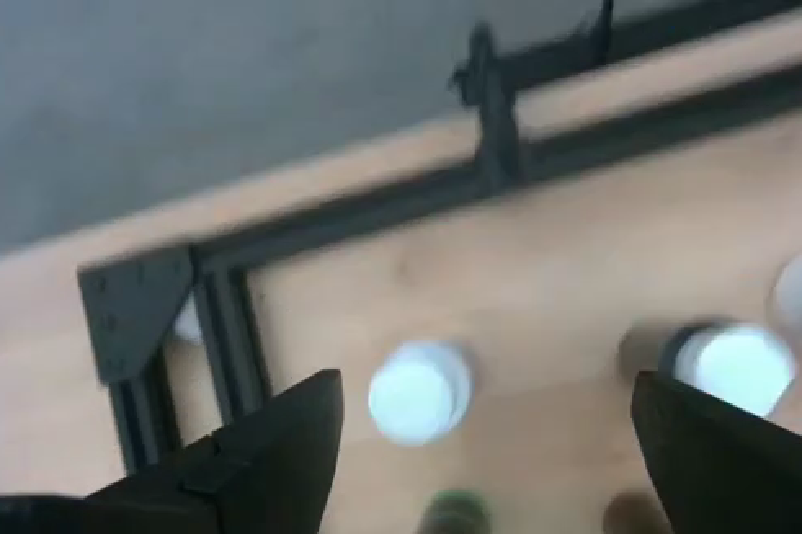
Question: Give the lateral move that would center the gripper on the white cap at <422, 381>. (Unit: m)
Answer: left by 0.019

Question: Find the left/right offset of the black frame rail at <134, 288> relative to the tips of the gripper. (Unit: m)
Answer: left by 0.166

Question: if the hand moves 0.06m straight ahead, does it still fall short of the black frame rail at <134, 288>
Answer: yep

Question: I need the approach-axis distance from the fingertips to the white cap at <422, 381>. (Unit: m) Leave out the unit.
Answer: 0.040

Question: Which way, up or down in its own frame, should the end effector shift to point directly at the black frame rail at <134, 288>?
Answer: down

